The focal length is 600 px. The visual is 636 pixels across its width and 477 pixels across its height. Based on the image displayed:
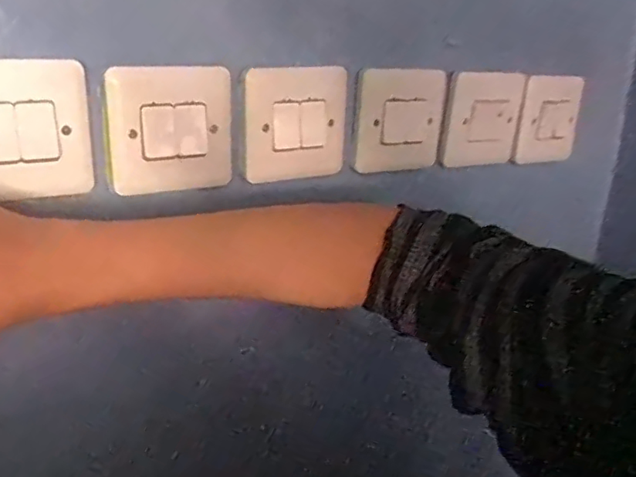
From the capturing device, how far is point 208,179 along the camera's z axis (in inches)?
15.82

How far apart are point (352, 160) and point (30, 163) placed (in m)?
0.226

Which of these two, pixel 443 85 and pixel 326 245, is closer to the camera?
pixel 326 245

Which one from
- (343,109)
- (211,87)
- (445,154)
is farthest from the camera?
(445,154)

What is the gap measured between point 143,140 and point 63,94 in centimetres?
5.3

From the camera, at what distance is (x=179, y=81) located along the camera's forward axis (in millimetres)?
371

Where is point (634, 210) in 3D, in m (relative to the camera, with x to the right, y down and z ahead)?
(0.407, -0.036, 0.767)

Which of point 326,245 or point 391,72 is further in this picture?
point 391,72

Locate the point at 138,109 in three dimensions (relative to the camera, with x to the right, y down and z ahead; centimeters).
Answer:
(-11.0, -7.9, 36.6)

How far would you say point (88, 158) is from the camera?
361mm

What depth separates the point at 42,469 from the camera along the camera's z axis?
1.393 feet

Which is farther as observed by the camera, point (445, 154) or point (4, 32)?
point (445, 154)

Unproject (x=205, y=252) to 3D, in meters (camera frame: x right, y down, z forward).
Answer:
(-0.069, 0.009, 0.367)

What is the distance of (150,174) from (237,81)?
0.277ft

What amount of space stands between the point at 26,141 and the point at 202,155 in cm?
10.4

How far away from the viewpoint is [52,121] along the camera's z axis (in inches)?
13.50

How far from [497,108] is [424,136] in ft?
0.249

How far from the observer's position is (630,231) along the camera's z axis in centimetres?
79.5

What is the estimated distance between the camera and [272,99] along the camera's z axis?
0.405 metres

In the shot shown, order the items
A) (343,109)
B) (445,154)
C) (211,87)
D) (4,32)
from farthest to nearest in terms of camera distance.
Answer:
1. (445,154)
2. (343,109)
3. (211,87)
4. (4,32)

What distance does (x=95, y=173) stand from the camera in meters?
0.368

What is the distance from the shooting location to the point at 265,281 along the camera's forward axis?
38.7 cm

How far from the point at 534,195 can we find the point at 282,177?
43.8 centimetres
